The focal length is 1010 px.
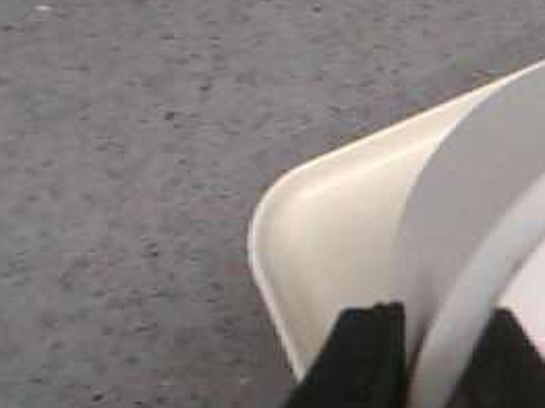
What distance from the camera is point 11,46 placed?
0.472 meters

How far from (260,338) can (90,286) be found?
7.2cm

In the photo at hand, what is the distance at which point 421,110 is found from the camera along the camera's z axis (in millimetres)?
434

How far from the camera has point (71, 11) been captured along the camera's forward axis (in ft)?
1.560

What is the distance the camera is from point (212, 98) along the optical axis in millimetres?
449

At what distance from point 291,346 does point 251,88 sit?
121mm

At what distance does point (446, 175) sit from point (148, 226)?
0.826ft

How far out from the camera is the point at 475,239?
0.335ft

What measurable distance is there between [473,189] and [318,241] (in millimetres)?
306

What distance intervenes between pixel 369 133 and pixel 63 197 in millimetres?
130

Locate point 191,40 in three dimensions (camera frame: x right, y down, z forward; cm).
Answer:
(-3.6, -7.3, 46.2)

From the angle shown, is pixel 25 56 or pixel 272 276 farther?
pixel 25 56

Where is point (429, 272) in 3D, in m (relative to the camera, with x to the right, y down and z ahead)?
(0.017, 0.008, 0.111)

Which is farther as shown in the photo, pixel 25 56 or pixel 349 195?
pixel 25 56

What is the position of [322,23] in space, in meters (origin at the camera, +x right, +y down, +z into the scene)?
(0.022, -0.081, 0.457)

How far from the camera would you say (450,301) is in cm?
10.2

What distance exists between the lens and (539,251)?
18.4cm

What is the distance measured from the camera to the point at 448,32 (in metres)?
0.447

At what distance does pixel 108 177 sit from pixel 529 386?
1.179 feet

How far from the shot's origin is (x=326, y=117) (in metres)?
0.439
